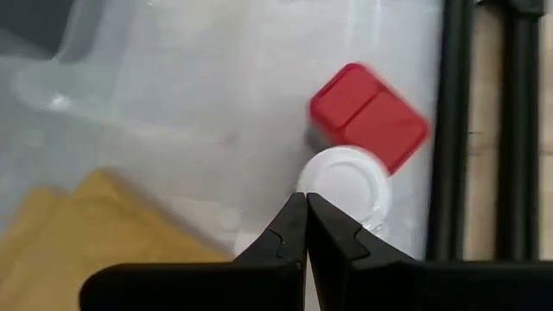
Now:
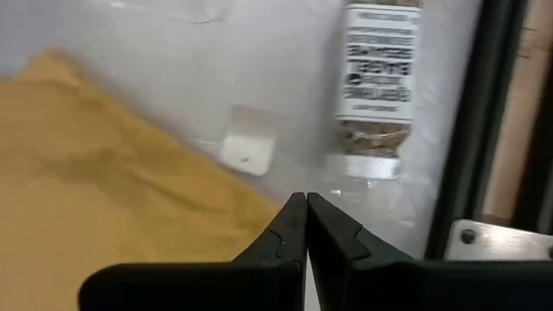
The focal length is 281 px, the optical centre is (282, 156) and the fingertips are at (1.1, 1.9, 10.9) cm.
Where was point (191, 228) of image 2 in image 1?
out of view
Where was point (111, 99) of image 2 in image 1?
[146, 210]
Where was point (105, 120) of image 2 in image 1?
[140, 227]
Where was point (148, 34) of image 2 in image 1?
[176, 154]
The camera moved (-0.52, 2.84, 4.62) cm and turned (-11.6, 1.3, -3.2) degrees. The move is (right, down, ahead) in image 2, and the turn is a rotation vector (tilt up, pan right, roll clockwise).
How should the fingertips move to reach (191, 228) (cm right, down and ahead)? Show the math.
Match in image 1: out of view, so can't triangulate
Depth ≈ 19.0 cm
Right of the camera = (x − centre x) × depth / focal length = (191 − 282) × 19.0 / 281 = -6.2 cm
Down from the camera = (y − centre y) × depth / focal length = (228 − 156) × 19.0 / 281 = 4.9 cm
Offset = (right, down, depth) − fingertips = (-6.2, 4.9, 19.0) − (1.1, 1.9, 10.9) = (-7.3, 3.0, 8.1) cm
If I closed now, would that point be between the fingertips? no
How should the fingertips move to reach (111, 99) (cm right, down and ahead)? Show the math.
Match in image 1: (146, 210)
Lens distortion: small
Corrected for the turn = (146, 210) rotated by (11.6, -1.3, 3.2) degrees = (139, 145)
Parallax in y = 145 − 99 = 46 px
Pixels from centre = 145 − 156 = -11 px
Depth = (focal length × move down − pixels from centre × move ahead) / parallax = (281 × 2.84 − (-11) × 4.62) / 46 = (798.04 − (-50.82)) / 46 = 848.86 / 46 = 18.5 cm
Right of the camera = (x − centre x) × depth / focal length = (111 − 282) × 18.5 / 281 = -11.3 cm
Down from the camera = (y − centre y) × depth / focal length = (99 − 156) × 18.5 / 281 = -3.8 cm
Offset = (right, down, depth) − fingertips = (-11.3, -3.8, 18.5) − (1.1, 1.9, 10.9) = (-12.4, -5.7, 7.6) cm
If I closed now, would that point be between the fingertips? no
